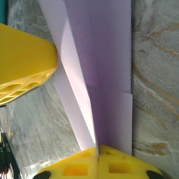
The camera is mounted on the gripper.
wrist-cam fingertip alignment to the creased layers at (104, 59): Right by 0 cm, up by 5 cm
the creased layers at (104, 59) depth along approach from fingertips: 2 cm
